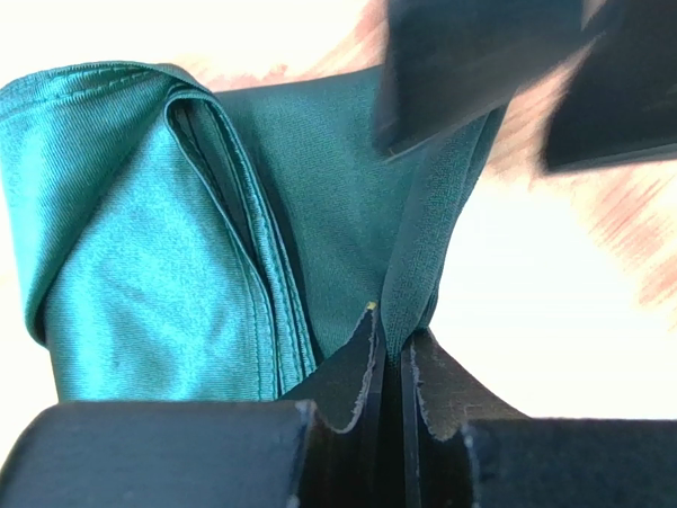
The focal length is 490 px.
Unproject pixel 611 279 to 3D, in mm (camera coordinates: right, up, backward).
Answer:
(90, -9, -151)

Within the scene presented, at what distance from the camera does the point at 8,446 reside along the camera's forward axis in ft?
0.599

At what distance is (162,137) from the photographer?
0.563 ft

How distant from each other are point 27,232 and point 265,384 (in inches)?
3.65

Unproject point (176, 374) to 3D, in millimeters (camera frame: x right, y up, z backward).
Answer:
(-54, -41, -173)

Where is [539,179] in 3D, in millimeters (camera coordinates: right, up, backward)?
(67, 25, -155)

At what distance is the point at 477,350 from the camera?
6.23 inches

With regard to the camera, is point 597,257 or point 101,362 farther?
point 101,362

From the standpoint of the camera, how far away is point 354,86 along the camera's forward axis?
0.160 m

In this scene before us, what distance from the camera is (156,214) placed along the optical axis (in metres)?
0.172

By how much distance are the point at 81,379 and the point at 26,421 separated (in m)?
0.027

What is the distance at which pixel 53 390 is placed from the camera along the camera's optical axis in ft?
0.590

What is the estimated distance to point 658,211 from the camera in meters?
0.149

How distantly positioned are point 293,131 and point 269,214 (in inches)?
1.12

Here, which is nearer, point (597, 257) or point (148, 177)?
point (597, 257)

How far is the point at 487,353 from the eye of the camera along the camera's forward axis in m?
0.158

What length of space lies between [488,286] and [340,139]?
6.9 cm

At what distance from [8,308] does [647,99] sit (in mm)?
205

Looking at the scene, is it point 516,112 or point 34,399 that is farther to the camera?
point 34,399

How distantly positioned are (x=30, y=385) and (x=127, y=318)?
4.3cm

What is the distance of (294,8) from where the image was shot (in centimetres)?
16.6
